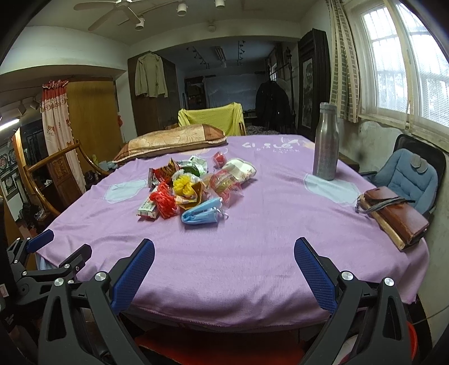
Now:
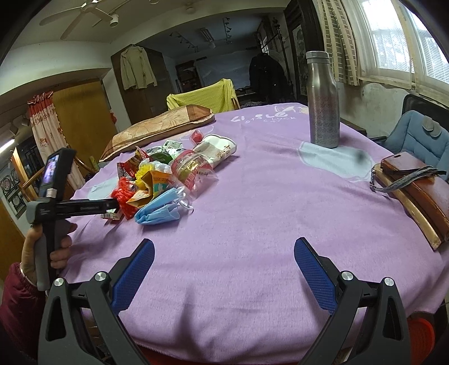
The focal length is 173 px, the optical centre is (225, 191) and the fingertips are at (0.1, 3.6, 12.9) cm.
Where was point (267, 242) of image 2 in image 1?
[287, 240]
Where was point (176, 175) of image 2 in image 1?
[213, 187]
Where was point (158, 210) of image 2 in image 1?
[203, 213]
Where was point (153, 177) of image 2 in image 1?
[201, 187]
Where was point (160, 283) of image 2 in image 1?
[216, 264]
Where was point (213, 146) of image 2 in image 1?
[237, 168]
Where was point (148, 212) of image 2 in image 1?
[194, 214]
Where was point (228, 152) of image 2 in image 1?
[250, 175]
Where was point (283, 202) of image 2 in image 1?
[294, 217]
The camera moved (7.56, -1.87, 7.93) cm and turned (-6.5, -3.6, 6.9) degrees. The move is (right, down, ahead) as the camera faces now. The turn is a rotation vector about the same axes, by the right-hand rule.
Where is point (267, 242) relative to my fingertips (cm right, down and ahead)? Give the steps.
Same point in image 1: (287, 240)
Lens distortion: too large to triangulate
Estimated depth ≈ 17.4 cm
Right of the camera ≈ 4.5 cm
Down from the camera ≈ 5.4 cm
Offset = (right, down, depth) - fingertips = (4.5, 5.4, 17.4) - (0.1, 3.6, 12.9) = (4.4, 1.8, 4.5) cm
Between the fingers? no
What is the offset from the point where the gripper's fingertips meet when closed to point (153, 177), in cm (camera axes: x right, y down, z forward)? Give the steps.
Same point in image 1: (201, 187)
Lens distortion: too large to triangulate
Estimated depth ≈ 24.8 cm
Right of the camera ≈ -10.9 cm
Down from the camera ≈ -2.1 cm
Offset = (right, down, depth) - fingertips = (-10.9, -2.1, 24.8) - (0.1, 3.6, 12.9) = (-11.0, -5.7, 11.9) cm
Between the fingers? no
